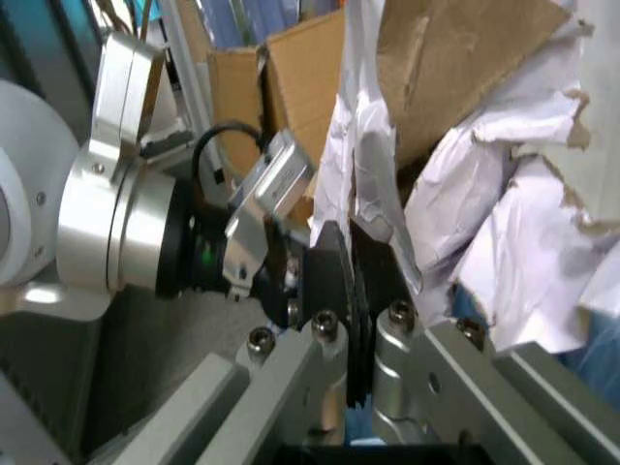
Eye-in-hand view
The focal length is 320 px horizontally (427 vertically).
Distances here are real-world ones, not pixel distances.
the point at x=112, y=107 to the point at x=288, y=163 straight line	9.8 centimeters
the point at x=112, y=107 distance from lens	16.6 centimeters
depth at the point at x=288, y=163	19.6 centimeters
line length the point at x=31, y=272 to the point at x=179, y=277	7.8 centimeters
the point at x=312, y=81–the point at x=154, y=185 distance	26.9 centimeters
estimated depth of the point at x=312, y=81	40.4 centimeters
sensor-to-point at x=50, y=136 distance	17.2 centimeters
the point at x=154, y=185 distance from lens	18.9 centimeters
